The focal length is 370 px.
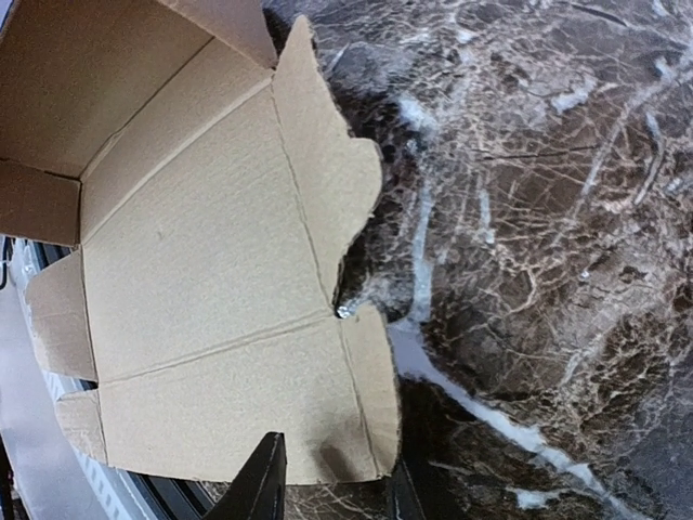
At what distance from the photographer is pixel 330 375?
0.106m

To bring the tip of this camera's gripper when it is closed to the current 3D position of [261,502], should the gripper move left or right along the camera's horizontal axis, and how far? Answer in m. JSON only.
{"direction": "left", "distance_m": 0.016}

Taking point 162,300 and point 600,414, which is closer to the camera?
point 600,414

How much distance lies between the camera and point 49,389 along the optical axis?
0.772 ft

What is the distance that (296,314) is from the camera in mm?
114

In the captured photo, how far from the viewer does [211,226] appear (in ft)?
0.442

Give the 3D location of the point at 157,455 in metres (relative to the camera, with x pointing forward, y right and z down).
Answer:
(0.149, -0.087, 0.095)

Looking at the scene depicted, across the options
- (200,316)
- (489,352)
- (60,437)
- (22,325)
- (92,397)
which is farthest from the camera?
(22,325)

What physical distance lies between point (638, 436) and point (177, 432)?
168mm

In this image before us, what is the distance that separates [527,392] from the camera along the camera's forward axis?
0.081 m

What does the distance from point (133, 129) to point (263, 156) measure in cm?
10.3

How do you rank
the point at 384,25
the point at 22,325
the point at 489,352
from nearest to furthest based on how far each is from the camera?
1. the point at 489,352
2. the point at 384,25
3. the point at 22,325

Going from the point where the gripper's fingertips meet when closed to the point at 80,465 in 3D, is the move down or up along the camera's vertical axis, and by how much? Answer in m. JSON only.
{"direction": "down", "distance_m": 0.102}

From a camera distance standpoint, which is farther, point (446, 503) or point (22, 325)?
point (22, 325)

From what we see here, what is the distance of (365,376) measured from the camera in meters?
0.099

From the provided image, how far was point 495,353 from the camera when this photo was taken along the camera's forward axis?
0.086m

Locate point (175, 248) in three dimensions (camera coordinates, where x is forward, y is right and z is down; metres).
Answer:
(0.145, -0.067, -0.005)

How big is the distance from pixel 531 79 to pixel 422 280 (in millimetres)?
64

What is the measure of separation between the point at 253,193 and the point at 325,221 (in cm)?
3.5

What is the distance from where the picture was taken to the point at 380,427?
3.73 inches

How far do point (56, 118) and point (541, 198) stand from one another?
0.715 ft

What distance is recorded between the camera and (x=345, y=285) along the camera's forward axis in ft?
0.356

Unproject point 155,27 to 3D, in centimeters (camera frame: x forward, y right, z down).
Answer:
(12.4, -7.8, -10.0)

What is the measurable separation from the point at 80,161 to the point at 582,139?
251 millimetres

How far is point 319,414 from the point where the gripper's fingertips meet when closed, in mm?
15

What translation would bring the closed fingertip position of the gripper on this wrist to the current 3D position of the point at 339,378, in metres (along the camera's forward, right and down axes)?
(0.011, 0.000, -0.018)

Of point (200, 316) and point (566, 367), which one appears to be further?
point (200, 316)
